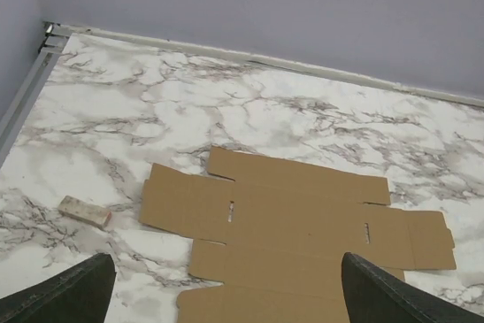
The left/right displacement of the corrugated paper box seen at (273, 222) relative to the tool tip is 4.4 centimeters right.
Along the gripper's pointing direction, the corrugated paper box lies ahead of the fingertips by 21.3 centimeters.
